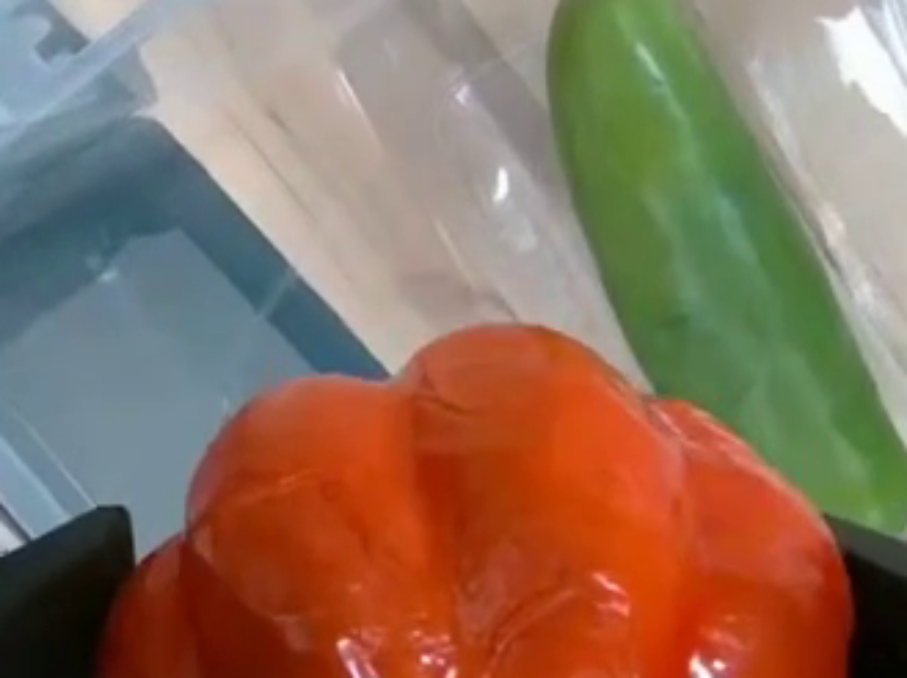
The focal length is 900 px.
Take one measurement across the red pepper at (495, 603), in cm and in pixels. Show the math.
Actual size: about 7.1 cm
Opposite edges: (117, 603), (850, 603)
Size in pixels = 850 - 117 = 733 px
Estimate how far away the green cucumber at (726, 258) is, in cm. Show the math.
Actual size: about 5.0 cm
Opposite edges: (615, 309), (801, 225)
Size in pixels = sqrt((801 - 615)^2 + (309 - 225)^2) = 204 px
Depth = focal length * actual size / size in pixels = 900 * 5.0 / 204 = 22.1 cm
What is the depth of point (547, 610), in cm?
7.0
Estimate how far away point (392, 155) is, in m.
0.257
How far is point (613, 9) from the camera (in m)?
0.210
